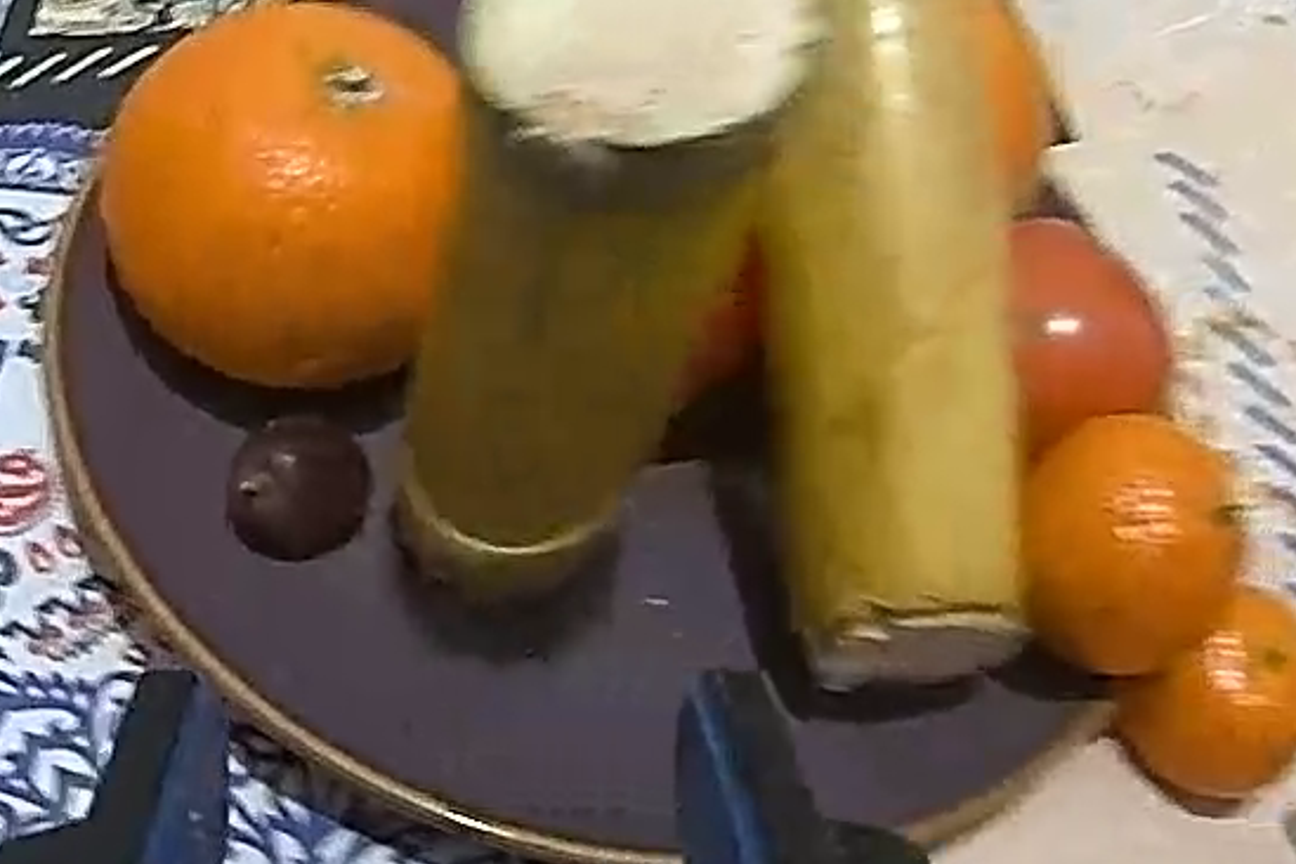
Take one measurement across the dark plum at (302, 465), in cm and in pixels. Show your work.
Actual span: about 2.2 cm
Edge pixels: (287, 559), (311, 415)
Apparent span = sqrt((311 - 287)^2 + (559 - 415)^2) = 146 px
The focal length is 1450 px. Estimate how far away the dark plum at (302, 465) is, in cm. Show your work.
Distance from the camera = focal length * actual span / apparent span = 1450 * 2.2 / 146 = 21.8 cm
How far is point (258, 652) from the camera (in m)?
0.191
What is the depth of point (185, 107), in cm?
21.1
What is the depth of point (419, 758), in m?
0.183
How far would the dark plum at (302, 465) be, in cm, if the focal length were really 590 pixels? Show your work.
Distance from the camera = focal length * actual span / apparent span = 590 * 2.2 / 146 = 8.9 cm
